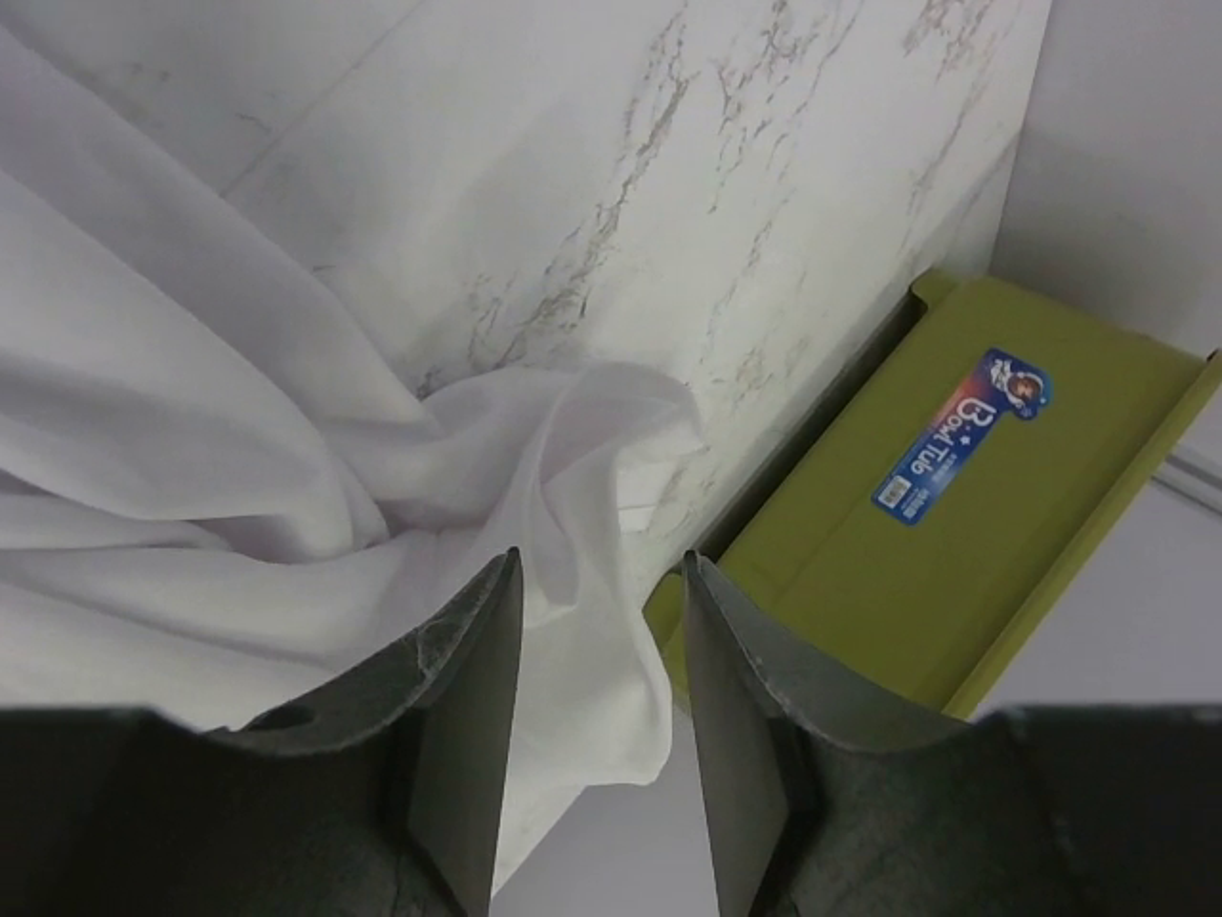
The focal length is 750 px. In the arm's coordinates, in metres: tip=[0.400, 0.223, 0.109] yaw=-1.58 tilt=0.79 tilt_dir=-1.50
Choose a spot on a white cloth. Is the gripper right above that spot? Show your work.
White cloth: pixel (235, 507)
Where the gripper would land: (362, 373)
Offset right in the picture ≈ -0.045 m
Offset up in the picture ≈ 0.009 m (as if seen from straight overhead; perspective puts the point's pixel below the landing spot)
Picture right, in the arm's axes = (cos(yaw), sin(yaw)) = (cos(-1.58), sin(-1.58)) = (-0.009, -1.000)
Picture up, in the arm's axes = (-sin(yaw), cos(yaw)) = (1.000, -0.009)
Move = offset right * picture right + offset up * picture up = -0.045 * (-0.009, -1.000) + 0.009 * (1.000, -0.009) = (0.009, 0.045) m
Goal = tip + move = (0.400, 0.223) + (0.009, 0.045) = (0.409, 0.268) m
Distance to move = sqrt(0.009^2 + 0.045^2) = 0.046 m
Lined up (within 0.02 m)? 0.046 >= 0.02, so no
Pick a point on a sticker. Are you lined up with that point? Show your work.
Sticker: pixel (1003, 386)
Where the gripper would land: (362, 373)
Offset right in the picture ≈ 0.329 m
Offset up in the picture ≈ -0.155 m
Picture right, in the arm's axes = (cos(yaw), sin(yaw)) = (cos(-1.58), sin(-1.58)) = (-0.009, -1.000)
Picture up, in the arm's axes = (-sin(yaw), cos(yaw)) = (1.000, -0.009)
Move = offset right * picture right + offset up * picture up = 0.329 * (-0.009, -1.000) + (-0.155) * (1.000, -0.009) = (-0.158, -0.328) m
Goal = tip + move = (0.400, 0.223) + (-0.158, -0.328) = (0.242, -0.105) m
Distance to move = sqrt((-0.158)^2 + (-0.328)^2) = 0.364 m
Lined up (within 0.02 m)? 0.364 >= 0.02, so no
